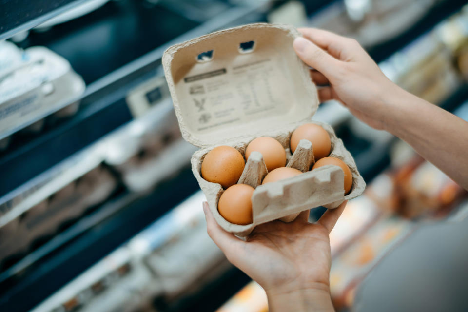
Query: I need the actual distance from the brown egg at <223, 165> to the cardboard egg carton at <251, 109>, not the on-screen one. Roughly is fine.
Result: 9 centimeters
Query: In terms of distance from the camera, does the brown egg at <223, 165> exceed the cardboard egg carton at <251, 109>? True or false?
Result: false
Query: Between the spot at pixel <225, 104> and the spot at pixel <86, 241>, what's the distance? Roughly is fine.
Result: 22 centimeters
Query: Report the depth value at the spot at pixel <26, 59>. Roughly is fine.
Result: 37 centimeters
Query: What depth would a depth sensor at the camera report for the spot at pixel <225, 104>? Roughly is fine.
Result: 40 centimeters
